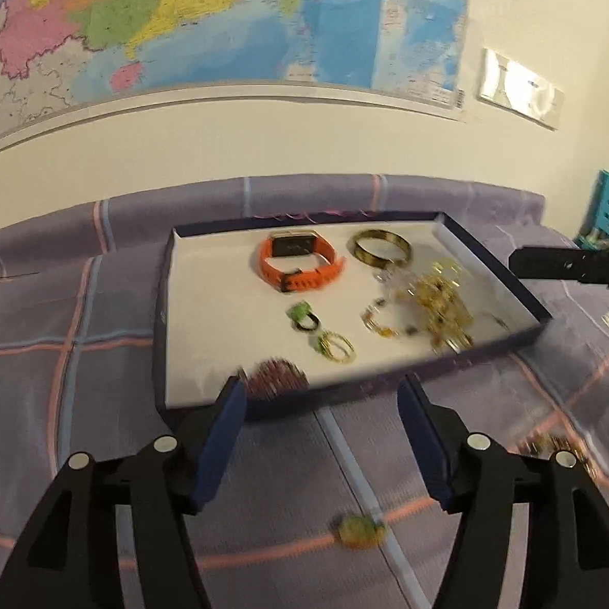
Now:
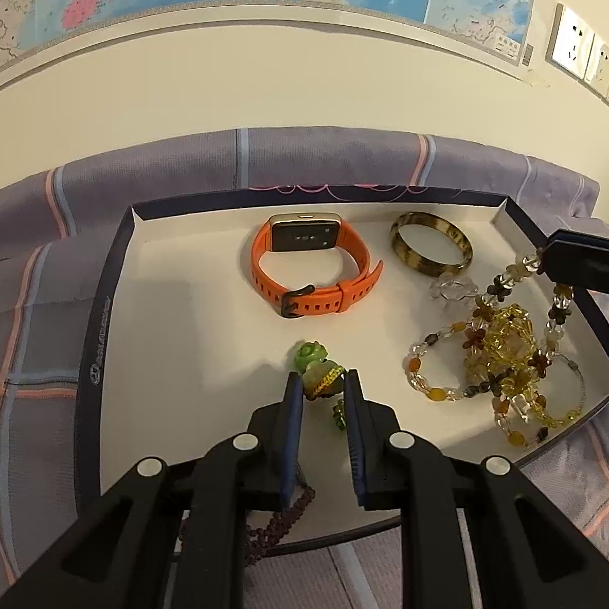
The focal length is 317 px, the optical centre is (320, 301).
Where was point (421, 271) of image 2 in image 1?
[374, 265]
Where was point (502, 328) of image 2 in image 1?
[432, 294]
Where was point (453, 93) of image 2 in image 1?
[399, 139]
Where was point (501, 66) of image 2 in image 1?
[437, 111]
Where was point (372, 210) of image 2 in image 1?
[339, 229]
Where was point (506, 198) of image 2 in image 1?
[440, 214]
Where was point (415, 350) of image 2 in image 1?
[369, 309]
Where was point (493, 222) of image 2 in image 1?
[434, 233]
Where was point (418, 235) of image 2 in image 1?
[371, 243]
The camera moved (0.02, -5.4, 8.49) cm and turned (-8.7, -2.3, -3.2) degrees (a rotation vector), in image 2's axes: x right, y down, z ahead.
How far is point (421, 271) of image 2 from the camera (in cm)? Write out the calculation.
Same point in image 1: (374, 265)
Lens distortion: small
Without the rotation = (374, 265) rotated by (8.7, 2.3, 3.2) degrees = (392, 218)
Disparity in y = 218 - 271 = -53 px
Pixels from centre = 218 - 301 = -83 px
Depth = (focal length * move down - pixels from centre * move ahead) / disparity = (317 * (-5.4) - (-83) * 8.49) / (-53) = (-1711.8 - (-704.67)) / (-53) = -1007.13 / (-53) = 19.0 cm
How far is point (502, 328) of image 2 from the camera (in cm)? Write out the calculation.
Same point in image 1: (432, 294)
Lens distortion: too large to triangulate
Depth by eye: about 14.7 cm
